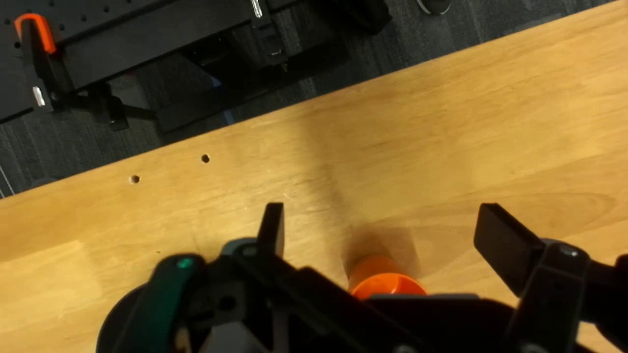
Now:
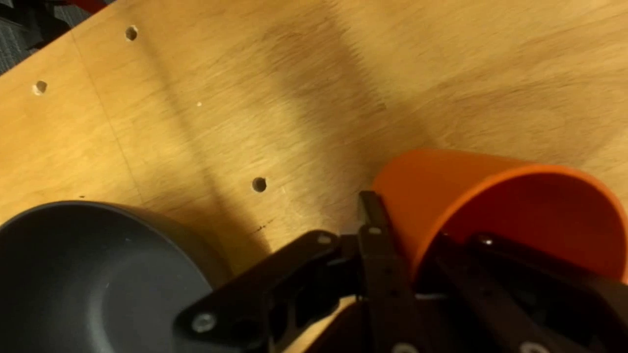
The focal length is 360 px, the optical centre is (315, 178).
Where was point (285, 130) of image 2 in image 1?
[296, 230]
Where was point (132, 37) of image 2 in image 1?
[206, 161]
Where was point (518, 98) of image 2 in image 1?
[417, 233]
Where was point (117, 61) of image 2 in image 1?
[193, 173]
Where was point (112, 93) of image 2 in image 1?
[187, 192]
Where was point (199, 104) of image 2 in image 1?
[245, 208]
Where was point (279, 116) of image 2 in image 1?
[293, 222]
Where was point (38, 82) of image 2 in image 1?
[133, 176]
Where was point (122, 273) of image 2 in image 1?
hidden
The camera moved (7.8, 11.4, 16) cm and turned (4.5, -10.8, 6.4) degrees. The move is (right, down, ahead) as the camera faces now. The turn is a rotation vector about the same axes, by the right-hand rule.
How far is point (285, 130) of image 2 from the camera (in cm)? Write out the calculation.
In image 1: (296, 230)
Lens distortion: small
With the camera's turn undone = (296, 230) rotated by (-4.5, 10.8, -6.4) degrees = (372, 258)
Disparity in y = 258 - 130 = 128 px
Pixels from centre = 258 - 178 = 80 px
Depth = (focal length × move down - pixels from centre × move ahead) / disparity = (360 × 11.4 - 80 × 16) / 128 = (4104 - 1280) / 128 = 2824 / 128 = 22.1 cm
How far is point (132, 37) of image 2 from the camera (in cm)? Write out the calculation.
In image 1: (206, 161)
Lens distortion: small
With the camera's turn undone = (206, 161) rotated by (-4.5, 10.8, -6.4) degrees = (277, 198)
Disparity in y = 198 - 37 = 161 px
Pixels from centre = 198 - 178 = 20 px
Depth = (focal length × move down - pixels from centre × move ahead) / disparity = (360 × 11.4 - 20 × 16) / 161 = (4104 - 320) / 161 = 3784 / 161 = 23.5 cm
